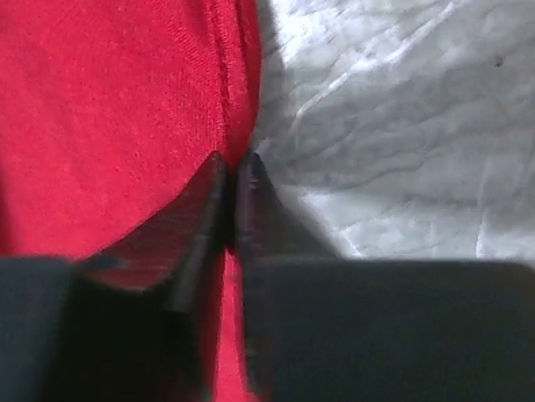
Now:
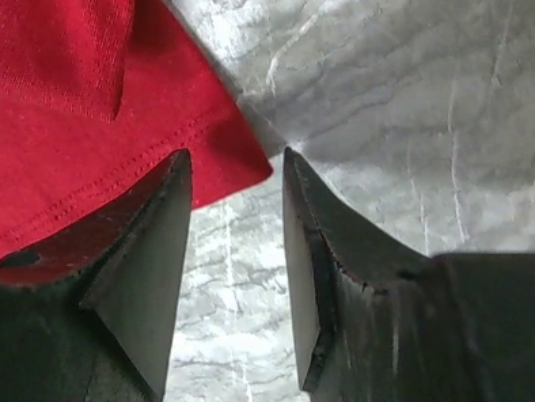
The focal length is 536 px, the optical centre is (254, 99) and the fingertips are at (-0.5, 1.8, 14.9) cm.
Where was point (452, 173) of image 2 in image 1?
[478, 248]
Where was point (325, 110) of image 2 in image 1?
[348, 168]
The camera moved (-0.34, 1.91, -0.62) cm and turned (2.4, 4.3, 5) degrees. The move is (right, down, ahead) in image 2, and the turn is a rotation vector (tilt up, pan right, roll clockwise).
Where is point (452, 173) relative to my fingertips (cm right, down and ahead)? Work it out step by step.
Match in image 1: (478, 248)
Lens distortion: small
Without the rotation = (478, 248) rotated by (-2.4, -4.3, -5) degrees = (447, 250)
Disparity in y = 250 − 173 = 77 px
Pixels from centre = 250 − 99 = 151 px
Depth = (focal length × move down − pixels from centre × move ahead) / disparity = (536 × 1.91 − 151 × (-0.62)) / 77 = (1023.76 − (-93.62)) / 77 = 1117.38 / 77 = 14.5 cm
Right of the camera = (x − centre x) × depth / focal length = (452 − 254) × 14.5 / 536 = 5.4 cm
Down from the camera = (y − centre y) × depth / focal length = (173 − 99) × 14.5 / 536 = 2.0 cm
Offset = (right, down, depth) − fingertips = (5.4, 2.0, 14.5) − (-0.5, 1.8, 14.9) = (5.9, 0.2, -0.4) cm
Between the fingers? no
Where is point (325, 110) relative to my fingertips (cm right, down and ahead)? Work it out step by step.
Match in image 1: (348, 168)
Lens distortion: small
Without the rotation = (348, 168) rotated by (-2.4, -4.3, -5) degrees = (314, 183)
Disparity in y = 183 − 110 = 73 px
Pixels from centre = 183 − 99 = 84 px
Depth = (focal length × move down − pixels from centre × move ahead) / disparity = (536 × 1.91 − 84 × (-0.62)) / 73 = (1023.76 − (-52.08)) / 73 = 1075.84 / 73 = 14.7 cm
Right of the camera = (x − centre x) × depth / focal length = (325 − 254) × 14.7 / 536 = 1.9 cm
Down from the camera = (y − centre y) × depth / focal length = (110 − 99) × 14.7 / 536 = 0.3 cm
Offset = (right, down, depth) − fingertips = (1.9, 0.3, 14.7) − (-0.5, 1.8, 14.9) = (2.4, -1.5, -0.2) cm
Between the fingers? maybe
